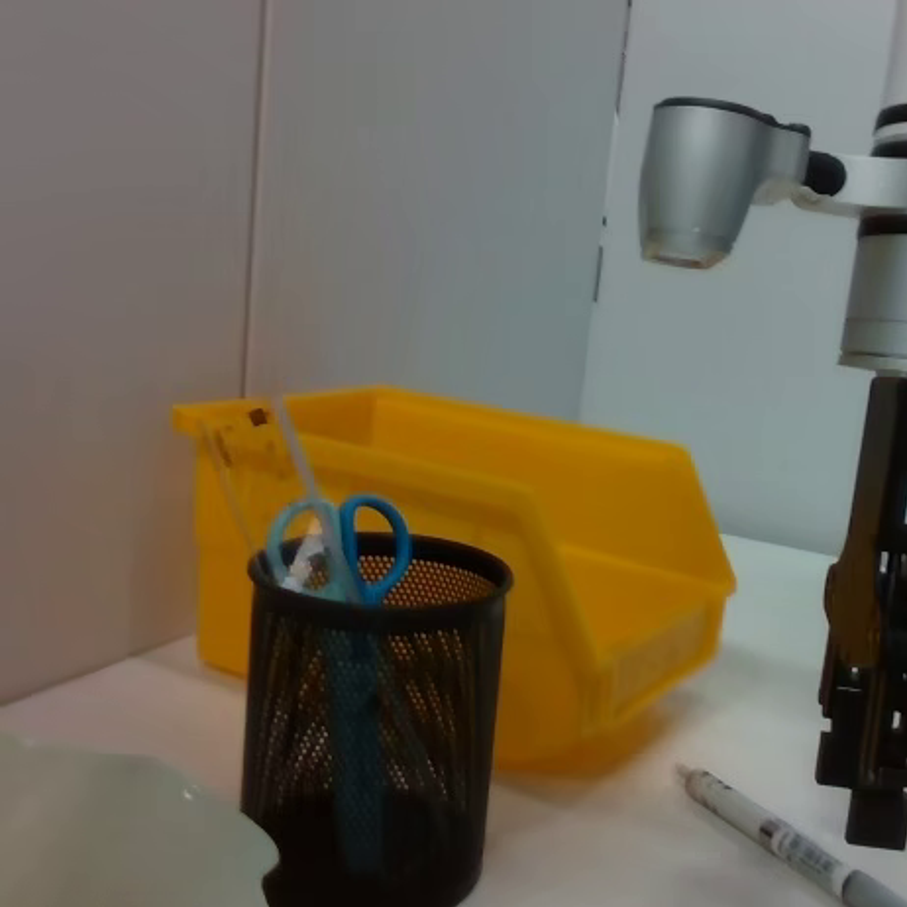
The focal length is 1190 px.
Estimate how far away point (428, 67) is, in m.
0.678
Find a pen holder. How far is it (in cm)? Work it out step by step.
Position in the image: (372, 788)
Edges: (246, 730), (491, 738)
Size in pixels = sqrt((491 - 246)**2 + (738 - 730)**2) = 245 px
True size ~ 7.5 cm
Distance from the camera = focal length * true size / size in pixels = 1190 * 7.5 / 245 = 36.4 cm
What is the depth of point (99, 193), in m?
0.488
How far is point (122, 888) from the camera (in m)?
0.314
